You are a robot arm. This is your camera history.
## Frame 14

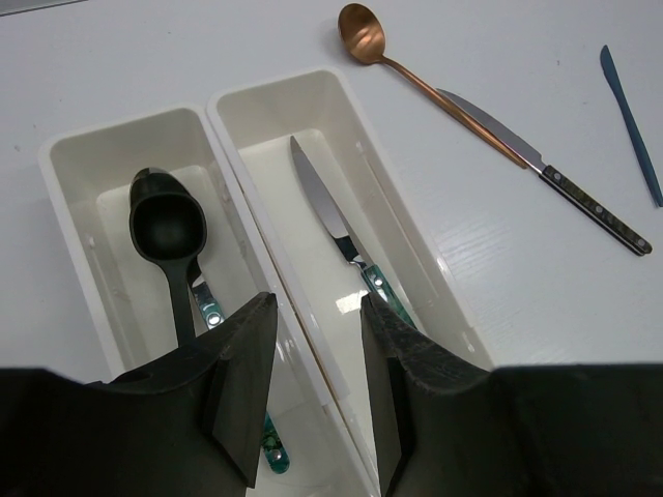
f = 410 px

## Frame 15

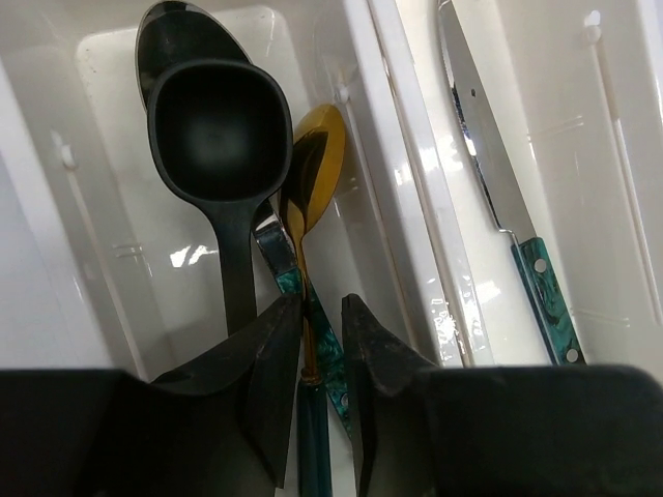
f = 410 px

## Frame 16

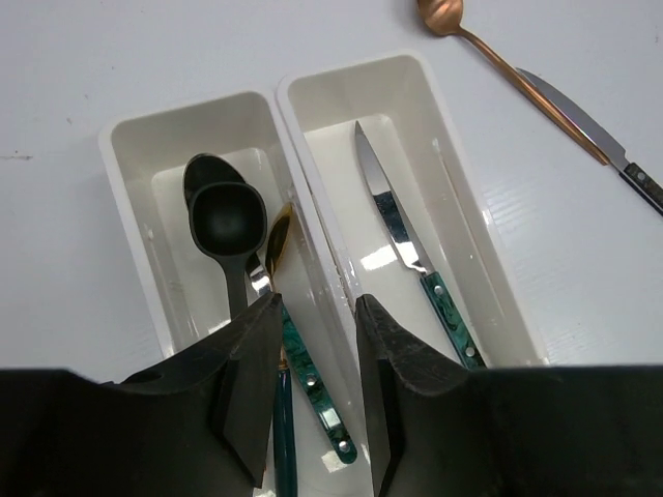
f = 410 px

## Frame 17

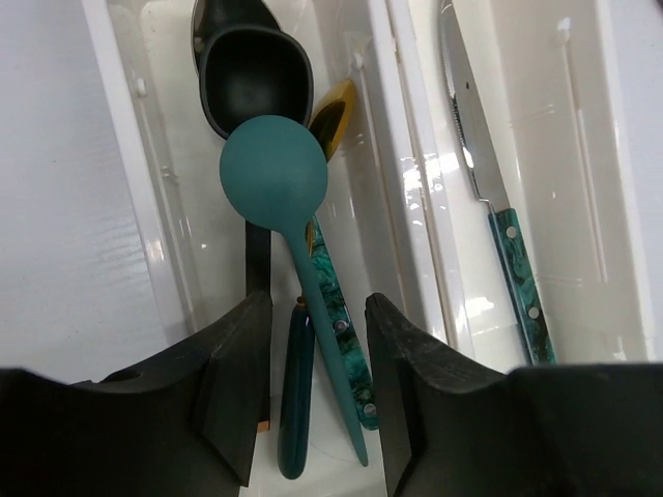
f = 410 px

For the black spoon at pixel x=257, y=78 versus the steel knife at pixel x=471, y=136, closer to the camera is the black spoon.
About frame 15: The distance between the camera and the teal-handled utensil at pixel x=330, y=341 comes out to 16 cm.
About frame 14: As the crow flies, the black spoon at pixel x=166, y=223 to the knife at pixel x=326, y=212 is 11 cm.
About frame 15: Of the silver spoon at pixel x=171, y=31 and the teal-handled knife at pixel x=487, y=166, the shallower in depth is the silver spoon.
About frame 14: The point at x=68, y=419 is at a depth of 4 cm.
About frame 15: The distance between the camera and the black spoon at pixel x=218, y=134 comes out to 13 cm.
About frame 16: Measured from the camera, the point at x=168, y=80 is 29 cm away.
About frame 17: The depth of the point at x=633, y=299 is 18 cm.
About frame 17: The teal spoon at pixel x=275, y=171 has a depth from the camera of 15 cm.
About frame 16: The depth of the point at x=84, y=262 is 26 cm.
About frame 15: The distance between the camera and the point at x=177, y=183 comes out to 13 cm.
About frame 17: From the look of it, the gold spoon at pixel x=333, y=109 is 17 cm from the camera.
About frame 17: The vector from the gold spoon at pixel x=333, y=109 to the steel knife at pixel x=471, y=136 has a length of 8 cm.
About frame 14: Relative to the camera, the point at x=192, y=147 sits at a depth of 28 cm.
